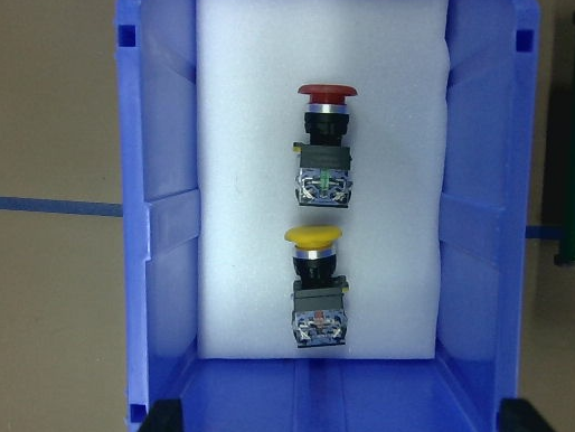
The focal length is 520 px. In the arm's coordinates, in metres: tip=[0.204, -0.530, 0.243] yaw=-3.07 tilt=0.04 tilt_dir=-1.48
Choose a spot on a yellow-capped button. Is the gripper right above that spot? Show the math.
Yellow-capped button: at (308, 237)
Spot straight below the gripper: (326, 289)
Error right in the picture ≈ -0.012 m
Error up in the picture ≈ 0.035 m
Picture right, in the arm's axes = (cos(yaw), sin(yaw)) = (cos(-3.07), sin(-3.07)) = (-0.997, -0.072)
Picture up, in the arm's axes = (-sin(yaw), cos(yaw)) = (0.072, -0.997)
Move = error right × picture right + error up × picture up = -0.012 × (-0.997, -0.072) + 0.035 × (0.072, -0.997) = (0.014, -0.034) m
New position = tip + move = (0.204, -0.530) + (0.014, -0.034) = (0.218, -0.564) m
Distance to move = √(0.014² + (-0.034)²) = 0.037 m
Lined up (within 0.02 m)? 0.037 ≥ 0.02, so no
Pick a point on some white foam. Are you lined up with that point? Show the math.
White foam: at (269, 41)
Spot straight below the gripper: (326, 289)
Error right in the picture ≈ -0.035 m
Error up in the picture ≈ 0.166 m
Picture right, in the arm's axes = (cos(yaw), sin(yaw)) = (cos(-3.07), sin(-3.07)) = (-0.997, -0.072)
Picture up, in the arm's axes = (-sin(yaw), cos(yaw)) = (0.072, -0.997)
Move = error right × picture right + error up × picture up = -0.035 × (-0.997, -0.072) + 0.166 × (0.072, -0.997) = (0.047, -0.163) m
New position = tip + move = (0.204, -0.530) + (0.047, -0.163) = (0.251, -0.693) m
Distance to move = √(0.047² + (-0.163)²) = 0.170 m
Lined up (within 0.02 m)? 0.170 ≥ 0.02, so no
